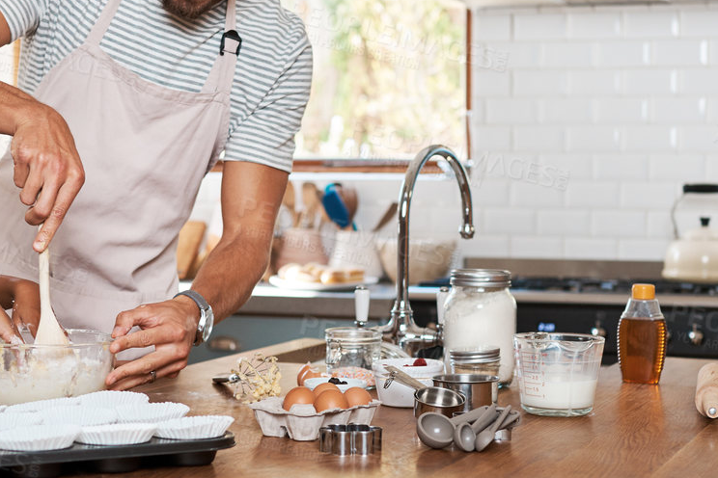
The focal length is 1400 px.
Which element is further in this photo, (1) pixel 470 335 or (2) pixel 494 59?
(2) pixel 494 59

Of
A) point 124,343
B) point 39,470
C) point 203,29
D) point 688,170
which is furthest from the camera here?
point 688,170

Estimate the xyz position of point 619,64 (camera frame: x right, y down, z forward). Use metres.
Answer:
(0.81, -0.54, 4.36)

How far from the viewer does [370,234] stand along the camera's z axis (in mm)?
4516

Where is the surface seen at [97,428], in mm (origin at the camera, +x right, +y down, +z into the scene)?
(-259, 188, 1390)

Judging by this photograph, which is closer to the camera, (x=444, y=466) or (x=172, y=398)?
(x=444, y=466)

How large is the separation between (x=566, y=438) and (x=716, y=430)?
0.21 meters

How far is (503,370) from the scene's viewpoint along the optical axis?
2088mm

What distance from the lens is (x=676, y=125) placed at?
14.2 ft

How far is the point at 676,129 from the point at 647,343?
2286mm

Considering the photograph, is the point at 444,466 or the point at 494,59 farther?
the point at 494,59

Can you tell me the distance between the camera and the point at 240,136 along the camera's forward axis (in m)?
2.53

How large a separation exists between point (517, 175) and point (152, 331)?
2.72 metres

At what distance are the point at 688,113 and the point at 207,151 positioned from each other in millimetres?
2192

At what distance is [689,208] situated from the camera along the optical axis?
14.0ft

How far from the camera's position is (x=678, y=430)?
1.74 m

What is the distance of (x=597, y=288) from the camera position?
13.0 feet

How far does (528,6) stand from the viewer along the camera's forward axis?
14.4ft

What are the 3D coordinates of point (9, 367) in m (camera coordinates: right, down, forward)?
(-0.40, 0.15, 1.59)

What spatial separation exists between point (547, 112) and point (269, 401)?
2922 mm

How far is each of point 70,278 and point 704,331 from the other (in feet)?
6.10

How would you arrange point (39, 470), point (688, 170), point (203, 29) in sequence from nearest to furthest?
point (39, 470) → point (203, 29) → point (688, 170)

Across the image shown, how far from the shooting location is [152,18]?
2421 mm
